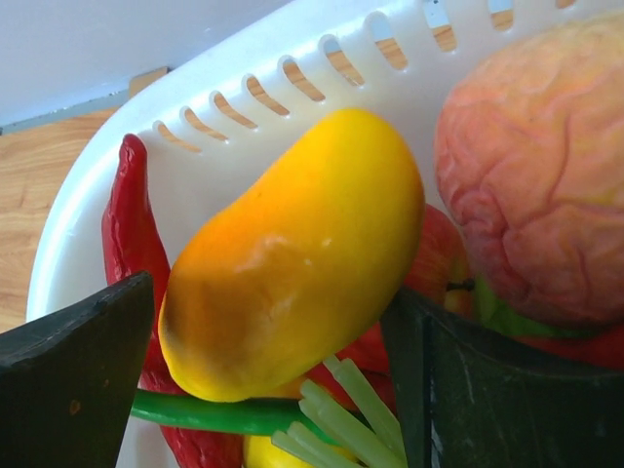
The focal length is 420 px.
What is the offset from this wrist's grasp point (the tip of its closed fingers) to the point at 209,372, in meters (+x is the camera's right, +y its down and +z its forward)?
(-0.014, 0.024, -0.026)

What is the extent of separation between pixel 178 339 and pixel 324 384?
0.054 metres

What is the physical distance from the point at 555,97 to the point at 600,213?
0.021m

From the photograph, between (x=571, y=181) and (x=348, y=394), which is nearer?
(x=571, y=181)

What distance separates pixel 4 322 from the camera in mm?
446

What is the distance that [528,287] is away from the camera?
9.0 centimetres

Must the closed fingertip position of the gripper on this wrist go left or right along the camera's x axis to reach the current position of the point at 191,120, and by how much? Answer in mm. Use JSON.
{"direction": "left", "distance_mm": 23}

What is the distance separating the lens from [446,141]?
9.3 centimetres

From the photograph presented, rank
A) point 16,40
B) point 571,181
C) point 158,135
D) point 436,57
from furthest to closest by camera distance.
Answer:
point 16,40 > point 158,135 > point 436,57 > point 571,181

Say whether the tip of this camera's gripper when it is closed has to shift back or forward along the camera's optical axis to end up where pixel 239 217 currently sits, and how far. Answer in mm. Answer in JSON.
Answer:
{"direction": "back", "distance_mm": 32}

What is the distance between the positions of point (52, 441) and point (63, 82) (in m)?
0.402

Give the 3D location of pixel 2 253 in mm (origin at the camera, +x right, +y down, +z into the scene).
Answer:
(-364, 22, 463)

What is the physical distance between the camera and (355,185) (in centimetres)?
10.5

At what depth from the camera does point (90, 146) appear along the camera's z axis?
0.141 metres

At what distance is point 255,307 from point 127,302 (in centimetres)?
4.0

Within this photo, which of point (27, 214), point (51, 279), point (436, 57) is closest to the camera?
point (436, 57)

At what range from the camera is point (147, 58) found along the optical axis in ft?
1.106

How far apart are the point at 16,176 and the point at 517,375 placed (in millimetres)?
561

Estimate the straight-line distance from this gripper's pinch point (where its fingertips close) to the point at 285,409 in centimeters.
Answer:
4.6

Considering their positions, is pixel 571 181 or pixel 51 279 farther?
pixel 51 279

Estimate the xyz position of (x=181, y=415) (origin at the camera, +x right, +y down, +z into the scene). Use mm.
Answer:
(-48, 66, 149)

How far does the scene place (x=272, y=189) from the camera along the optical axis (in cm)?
11.3

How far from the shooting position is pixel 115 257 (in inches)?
5.43

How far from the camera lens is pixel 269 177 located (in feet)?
0.386

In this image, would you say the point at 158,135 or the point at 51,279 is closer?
the point at 158,135

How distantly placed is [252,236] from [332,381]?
0.212 feet

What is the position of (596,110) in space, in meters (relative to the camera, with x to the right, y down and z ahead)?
(0.047, -0.021, 0.073)
